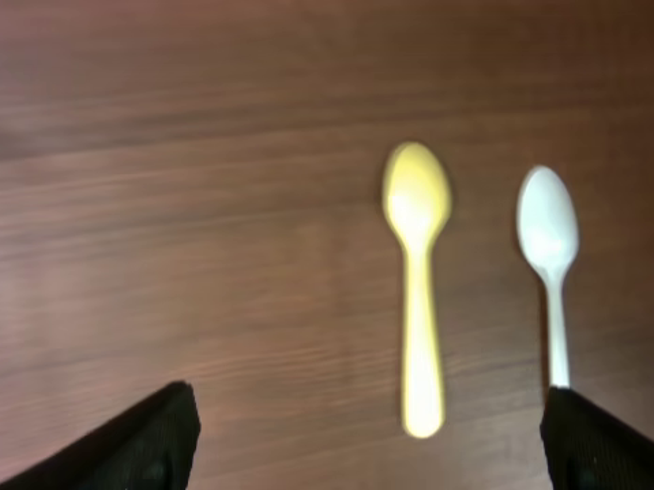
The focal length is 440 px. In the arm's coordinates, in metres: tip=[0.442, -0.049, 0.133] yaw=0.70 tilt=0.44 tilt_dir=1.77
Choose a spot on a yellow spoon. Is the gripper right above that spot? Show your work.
Yellow spoon: at (417, 199)
Spot straight below the gripper: (312, 297)
Offset right in the image ≈ 0.054 m
Offset up in the image ≈ 0.051 m
Image right, in the arm's axes = (cos(yaw), sin(yaw)) = (cos(0.70), sin(0.70)) = (0.765, 0.644)
Image up, in the arm's axes = (-sin(yaw), cos(yaw)) = (-0.644, 0.765)
Move = offset right · image right + offset up · image up = 0.054 · (0.765, 0.644) + 0.051 · (-0.644, 0.765) = (0.008, 0.074) m
Target = tip + move = (0.442, -0.049) + (0.008, 0.074) = (0.450, 0.025) m
Length of the move = √(0.008² + 0.074²) = 0.074 m
Lined up (within 0.02 m)? 0.074 ≥ 0.02, so no
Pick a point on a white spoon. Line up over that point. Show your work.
White spoon: at (547, 229)
Spot straight below the gripper: (312, 297)
Offset right in the image ≈ 0.132 m
Offset up in the image ≈ 0.036 m
Image right, in the arm's axes = (cos(yaw), sin(yaw)) = (cos(0.70), sin(0.70)) = (0.765, 0.644)
Image up, in the arm's axes = (-sin(yaw), cos(yaw)) = (-0.644, 0.765)
Move = offset right · image right + offset up · image up = 0.132 · (0.765, 0.644) + 0.036 · (-0.644, 0.765) = (0.078, 0.113) m
Target = tip + move = (0.442, -0.049) + (0.078, 0.113) = (0.520, 0.064) m
Length of the move = √(0.078² + 0.113²) = 0.137 m
Lined up before moving (within 0.02 m)? 0.137 ≥ 0.02, so no
